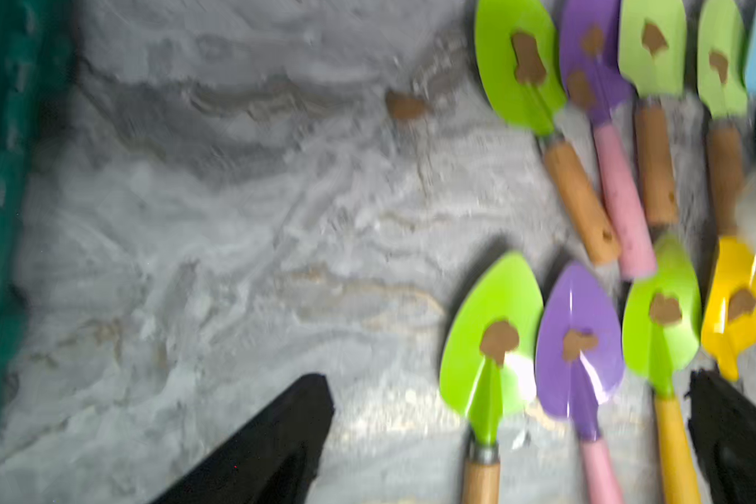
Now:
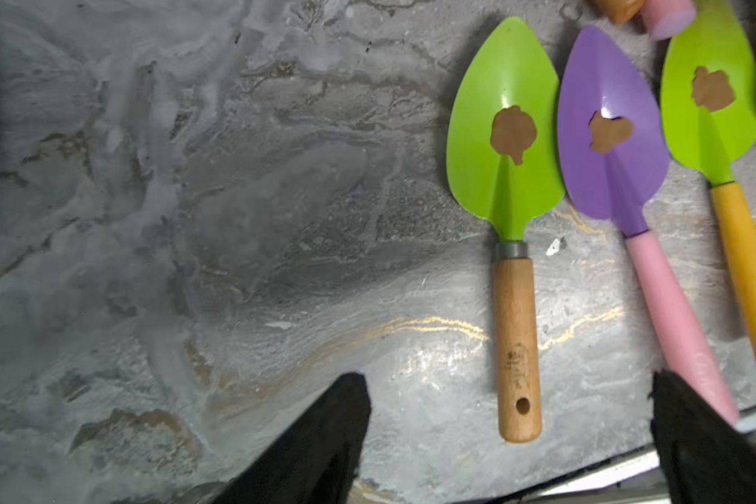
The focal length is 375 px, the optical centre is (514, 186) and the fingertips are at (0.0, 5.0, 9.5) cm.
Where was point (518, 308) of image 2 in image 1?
out of view
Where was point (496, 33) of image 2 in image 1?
[500, 262]
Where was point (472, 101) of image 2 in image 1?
[471, 313]
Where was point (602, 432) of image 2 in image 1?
out of view
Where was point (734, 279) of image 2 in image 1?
[664, 482]
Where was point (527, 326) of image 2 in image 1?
out of view
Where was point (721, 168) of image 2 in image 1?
[664, 378]
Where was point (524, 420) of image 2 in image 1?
out of view
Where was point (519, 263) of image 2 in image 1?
[489, 470]
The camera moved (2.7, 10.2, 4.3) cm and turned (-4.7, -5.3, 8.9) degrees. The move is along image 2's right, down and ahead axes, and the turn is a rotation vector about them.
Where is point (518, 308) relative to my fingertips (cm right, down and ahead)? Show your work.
Match in image 1: out of view, so can't triangulate
Depth by eye ≈ 19.1 cm
Right of the camera ≈ 0.2 cm
Down from the camera ≈ 5.9 cm
From the fingertips = (right, down, depth) − fingertips = (0.2, 5.9, 19.1) − (0.0, 5.0, 9.5) = (0.2, 0.9, 9.6) cm
Between the fingers? no
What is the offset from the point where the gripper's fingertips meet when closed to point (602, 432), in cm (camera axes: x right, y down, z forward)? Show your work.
Match in image 1: out of view, so can't triangulate
Depth by eye ≈ 22.3 cm
Right of the camera ≈ 5.3 cm
Down from the camera ≈ 13.8 cm
From the fingertips = (right, down, depth) − fingertips = (5.3, 13.8, 22.3) − (0.0, 5.0, 9.5) = (5.3, 8.8, 12.8) cm
Between the fingers? no
